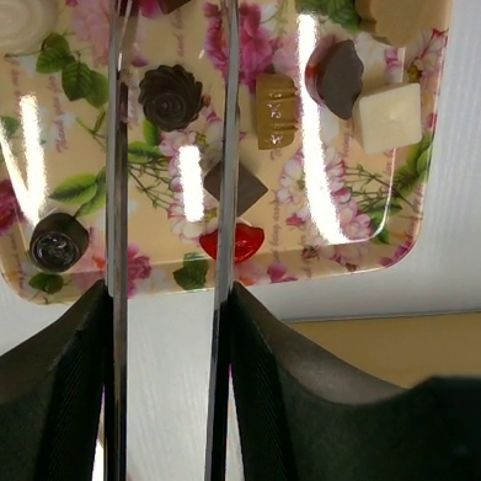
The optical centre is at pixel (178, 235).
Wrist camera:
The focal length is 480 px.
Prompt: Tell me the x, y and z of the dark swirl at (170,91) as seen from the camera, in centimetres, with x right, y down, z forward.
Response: (-0.3, -6.0, 20.2)

